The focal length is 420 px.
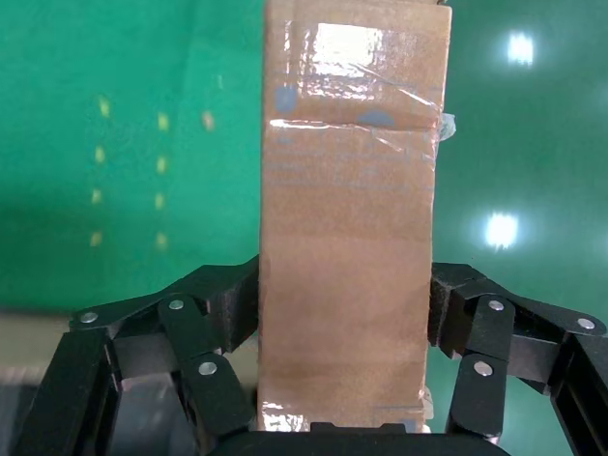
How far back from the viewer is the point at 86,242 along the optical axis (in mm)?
539

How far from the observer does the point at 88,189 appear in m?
0.54

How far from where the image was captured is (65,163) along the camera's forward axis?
0.54m

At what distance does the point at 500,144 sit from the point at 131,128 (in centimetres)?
60.8

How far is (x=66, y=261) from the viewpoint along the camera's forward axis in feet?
1.74

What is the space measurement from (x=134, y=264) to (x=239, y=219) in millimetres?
150

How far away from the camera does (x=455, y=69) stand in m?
0.73

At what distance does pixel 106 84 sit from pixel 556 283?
80.3cm

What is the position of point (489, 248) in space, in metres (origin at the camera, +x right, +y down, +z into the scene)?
(0.325, 0.037, 0.731)

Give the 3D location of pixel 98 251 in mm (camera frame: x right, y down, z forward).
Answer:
(-263, 30, 542)

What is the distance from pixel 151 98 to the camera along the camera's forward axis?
1.881ft

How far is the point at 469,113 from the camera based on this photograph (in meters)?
0.73

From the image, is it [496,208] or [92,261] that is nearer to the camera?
[92,261]

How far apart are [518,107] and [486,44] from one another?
0.415 feet

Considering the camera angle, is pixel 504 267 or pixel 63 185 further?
pixel 504 267

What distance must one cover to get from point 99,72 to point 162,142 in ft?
0.38

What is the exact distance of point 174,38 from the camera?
0.59 m

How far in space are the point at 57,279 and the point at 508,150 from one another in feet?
2.43

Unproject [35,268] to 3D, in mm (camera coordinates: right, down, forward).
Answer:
(-331, 50, 521)

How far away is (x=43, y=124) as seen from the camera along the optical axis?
0.53m
